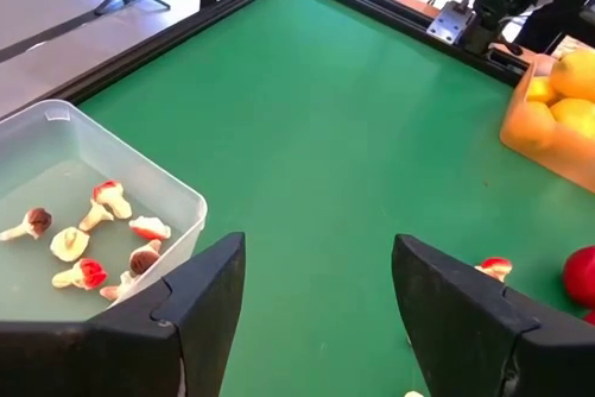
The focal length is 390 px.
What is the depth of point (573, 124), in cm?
53.2
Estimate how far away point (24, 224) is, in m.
0.31
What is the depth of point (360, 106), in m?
0.54
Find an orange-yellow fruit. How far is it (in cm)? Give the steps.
Pixel: (582, 76)
Edge pixels: (579, 98), (590, 50)
Size in the image = √((590 - 579)² + (98 - 50)²) = 49 px
Real size ≈ 7.2 cm
Distance from the camera = focal length × real size / size in the image = 390 × 7.2 / 49 = 57.3 cm
